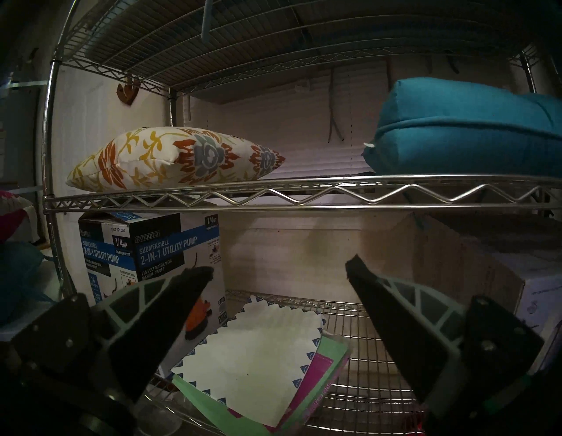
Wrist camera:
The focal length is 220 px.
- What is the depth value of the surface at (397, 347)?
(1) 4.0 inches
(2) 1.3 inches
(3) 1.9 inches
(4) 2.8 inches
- (4) 2.8 inches
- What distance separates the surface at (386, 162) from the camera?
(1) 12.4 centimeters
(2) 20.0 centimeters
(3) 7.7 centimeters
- (2) 20.0 centimeters
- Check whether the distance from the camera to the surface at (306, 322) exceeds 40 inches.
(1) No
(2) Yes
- (1) No
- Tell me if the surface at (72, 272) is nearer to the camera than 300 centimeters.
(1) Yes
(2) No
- (1) Yes
